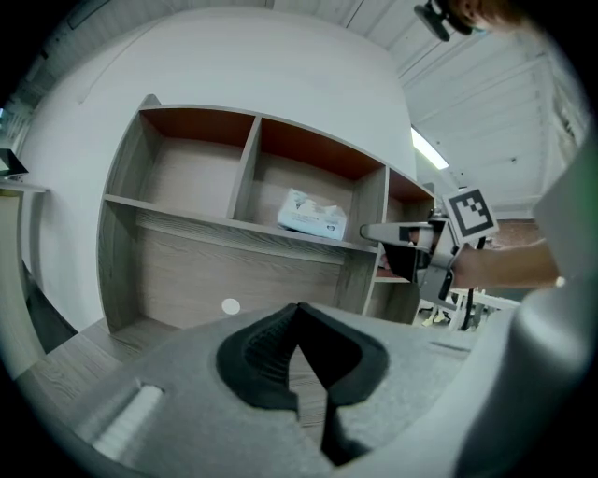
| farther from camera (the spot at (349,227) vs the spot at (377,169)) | spot at (349,227) |
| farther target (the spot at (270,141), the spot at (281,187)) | spot at (281,187) |
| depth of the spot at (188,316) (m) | 0.31 |
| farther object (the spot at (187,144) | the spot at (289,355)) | spot at (187,144) |
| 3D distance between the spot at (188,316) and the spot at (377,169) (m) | 0.65 |
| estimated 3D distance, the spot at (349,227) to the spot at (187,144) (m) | 0.52 |
